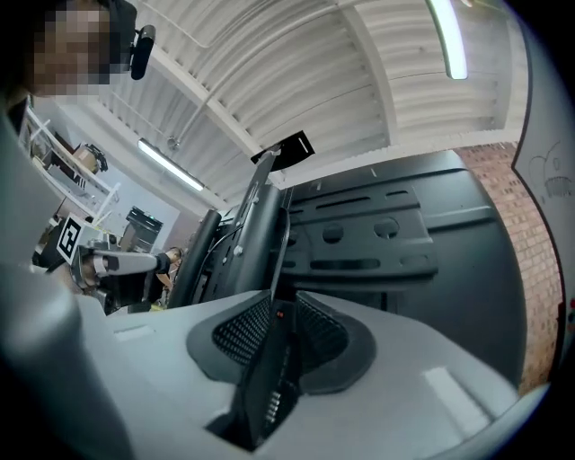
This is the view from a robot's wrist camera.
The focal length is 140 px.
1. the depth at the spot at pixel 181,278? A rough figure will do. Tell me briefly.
10 inches or so.
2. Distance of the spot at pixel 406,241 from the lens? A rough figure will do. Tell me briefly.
Somewhere near 4 inches.
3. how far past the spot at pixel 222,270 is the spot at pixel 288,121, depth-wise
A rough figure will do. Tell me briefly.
Looks like 38 inches.
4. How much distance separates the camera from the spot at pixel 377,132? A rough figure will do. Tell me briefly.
That's 42 inches.
